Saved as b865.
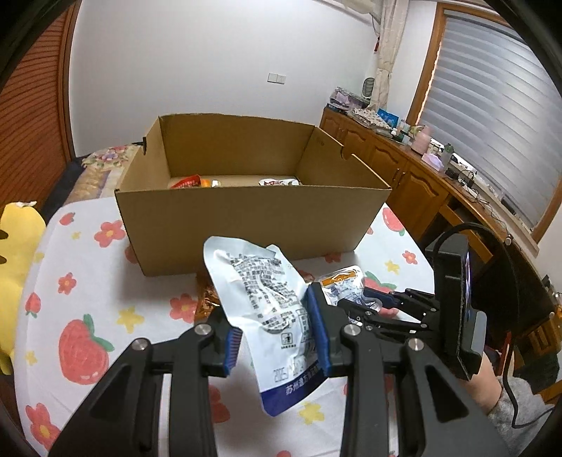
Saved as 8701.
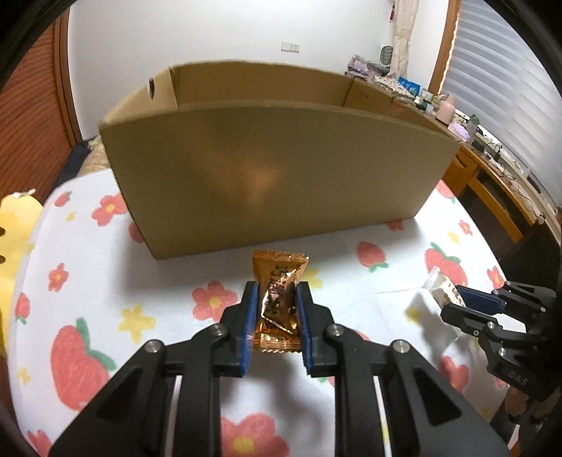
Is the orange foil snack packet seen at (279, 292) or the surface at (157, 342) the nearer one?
It looks like the surface at (157, 342) is nearer.
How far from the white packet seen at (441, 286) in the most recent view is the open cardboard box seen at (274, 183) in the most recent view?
roughly 6.1 in
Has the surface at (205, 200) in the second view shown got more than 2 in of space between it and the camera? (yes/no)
Yes.
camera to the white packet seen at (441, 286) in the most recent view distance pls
The white packet seen at (441, 286) in the most recent view sits about 5.3 in away.
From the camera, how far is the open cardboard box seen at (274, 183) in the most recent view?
Estimated at 5.2 in.
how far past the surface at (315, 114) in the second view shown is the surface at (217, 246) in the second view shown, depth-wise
Looks like 2.8 in.
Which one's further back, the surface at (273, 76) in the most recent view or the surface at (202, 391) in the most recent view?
The surface at (273, 76) in the most recent view is farther.
